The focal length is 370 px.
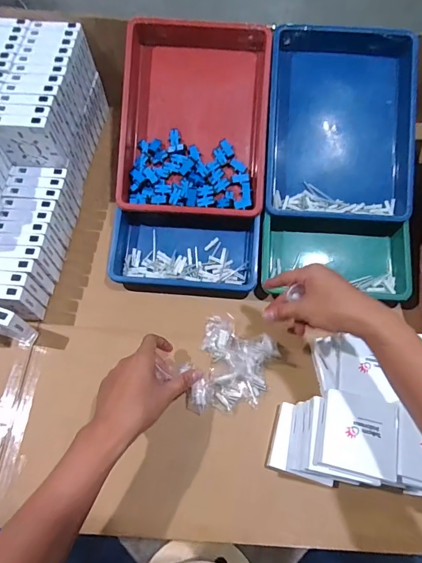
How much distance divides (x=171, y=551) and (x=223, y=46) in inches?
49.14

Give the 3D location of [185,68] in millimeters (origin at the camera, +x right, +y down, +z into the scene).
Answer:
(-43, -367, 647)

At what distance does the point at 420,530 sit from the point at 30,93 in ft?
2.687

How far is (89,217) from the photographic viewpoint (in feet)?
2.218

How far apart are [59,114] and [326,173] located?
0.444m

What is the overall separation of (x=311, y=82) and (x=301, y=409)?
1.750 ft

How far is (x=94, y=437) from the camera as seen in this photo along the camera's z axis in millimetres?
403

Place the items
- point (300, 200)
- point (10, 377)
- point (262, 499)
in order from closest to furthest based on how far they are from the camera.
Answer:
point (262, 499)
point (10, 377)
point (300, 200)

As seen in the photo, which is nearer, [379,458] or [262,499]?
[379,458]

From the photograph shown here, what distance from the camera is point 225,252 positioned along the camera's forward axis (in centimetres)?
62.4

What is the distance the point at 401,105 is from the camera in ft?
2.008

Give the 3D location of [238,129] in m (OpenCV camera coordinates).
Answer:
(0.047, -0.260, 0.637)

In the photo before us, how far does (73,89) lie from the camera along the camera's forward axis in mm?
622

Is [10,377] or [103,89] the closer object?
[10,377]

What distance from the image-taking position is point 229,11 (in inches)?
87.86

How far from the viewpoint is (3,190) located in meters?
0.598

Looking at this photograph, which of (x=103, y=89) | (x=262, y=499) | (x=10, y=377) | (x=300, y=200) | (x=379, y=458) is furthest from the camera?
(x=103, y=89)

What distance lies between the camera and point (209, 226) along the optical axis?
25.07 inches

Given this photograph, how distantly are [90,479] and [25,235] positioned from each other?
14.18 inches

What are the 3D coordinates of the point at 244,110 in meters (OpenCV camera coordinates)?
(0.057, -0.293, 0.638)

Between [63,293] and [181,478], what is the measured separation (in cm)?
33.7

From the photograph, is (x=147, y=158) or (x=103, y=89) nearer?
(x=147, y=158)

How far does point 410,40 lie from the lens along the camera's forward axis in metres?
0.587
